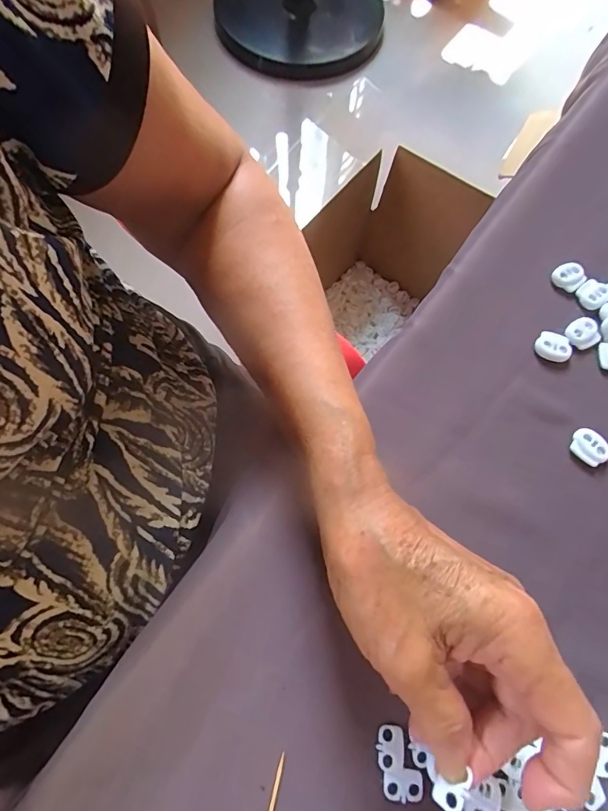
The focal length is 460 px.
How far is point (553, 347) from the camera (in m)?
0.29
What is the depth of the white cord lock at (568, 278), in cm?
31.4
